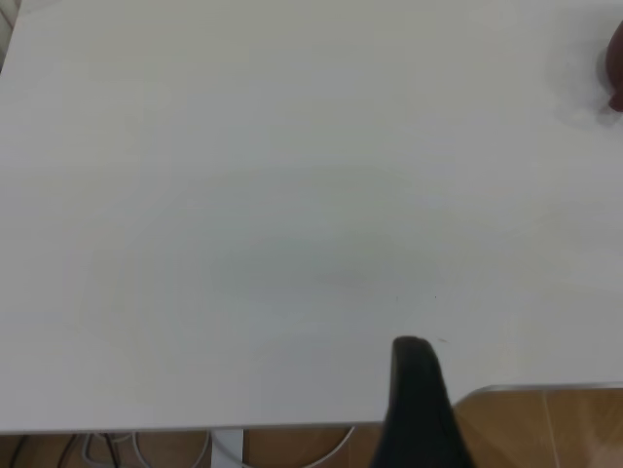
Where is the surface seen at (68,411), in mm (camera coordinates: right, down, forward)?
(-194, 133, 468)

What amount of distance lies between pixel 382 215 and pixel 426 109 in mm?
125

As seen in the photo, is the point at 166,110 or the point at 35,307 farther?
the point at 166,110

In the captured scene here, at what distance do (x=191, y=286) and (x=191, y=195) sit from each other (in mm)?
89

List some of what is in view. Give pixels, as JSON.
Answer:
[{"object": "red cup", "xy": [615, 69]}]

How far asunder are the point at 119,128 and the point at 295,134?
0.172m

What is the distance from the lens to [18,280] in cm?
51.7

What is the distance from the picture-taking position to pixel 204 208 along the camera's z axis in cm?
54.1

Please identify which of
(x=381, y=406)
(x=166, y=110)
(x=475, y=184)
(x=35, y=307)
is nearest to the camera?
(x=381, y=406)

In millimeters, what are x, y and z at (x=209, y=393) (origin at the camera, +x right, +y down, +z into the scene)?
(-85, 120, 470)

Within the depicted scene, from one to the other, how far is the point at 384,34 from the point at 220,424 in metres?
0.416

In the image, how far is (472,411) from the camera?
1.339m

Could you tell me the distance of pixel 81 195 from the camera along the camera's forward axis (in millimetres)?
551

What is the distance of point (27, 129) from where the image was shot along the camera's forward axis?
1.921 feet

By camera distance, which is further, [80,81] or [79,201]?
[80,81]

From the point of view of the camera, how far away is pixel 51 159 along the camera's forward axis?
0.570 metres

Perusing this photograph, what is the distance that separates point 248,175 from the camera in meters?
0.555

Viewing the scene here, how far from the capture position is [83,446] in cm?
142.7
